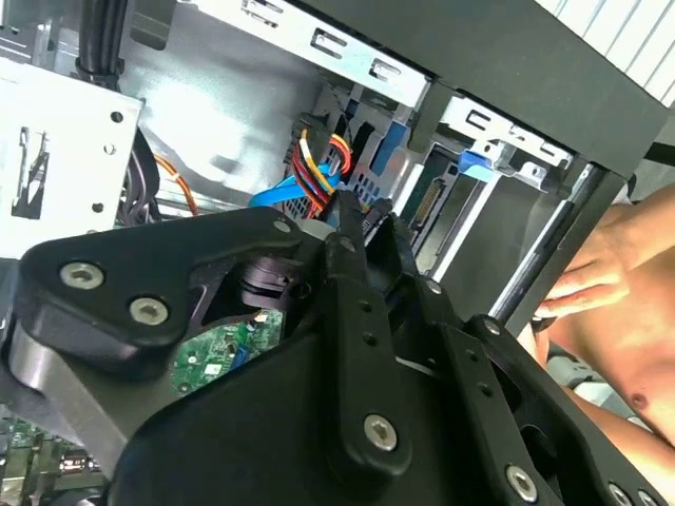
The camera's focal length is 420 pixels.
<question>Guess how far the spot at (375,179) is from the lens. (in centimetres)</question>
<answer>21.8 centimetres or so.</answer>
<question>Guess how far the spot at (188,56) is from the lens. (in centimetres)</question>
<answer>26.2 centimetres or so.</answer>
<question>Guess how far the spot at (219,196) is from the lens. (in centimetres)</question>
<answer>31.7 centimetres or so.</answer>
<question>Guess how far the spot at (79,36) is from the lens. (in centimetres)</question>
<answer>12.7 centimetres or so.</answer>
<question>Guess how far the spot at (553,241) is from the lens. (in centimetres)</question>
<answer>21.7 centimetres or so.</answer>
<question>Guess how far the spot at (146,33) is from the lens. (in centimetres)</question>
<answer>10.8 centimetres or so.</answer>
